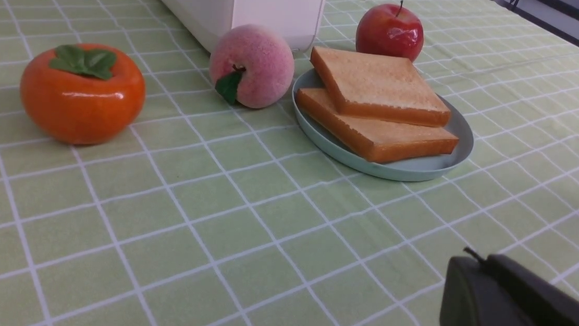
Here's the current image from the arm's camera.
(1) Compare the depth of the spot at x=459, y=244 and the spot at x=366, y=55. Which is farther? Return JSON.
Solution: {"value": "spot at x=366, y=55"}
(2) what is distance of the spot at x=102, y=277 to the camera
I need it in inches. Return JSON.
Solution: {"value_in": 10.6}
(3) Is it more than 10 in from the camera to the spot at x=272, y=50? Return JSON.
Solution: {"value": true}
(4) Where along the depth axis is the spot at x=198, y=130, counting from the camera, in inches? Return JSON.
Solution: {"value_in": 15.6}
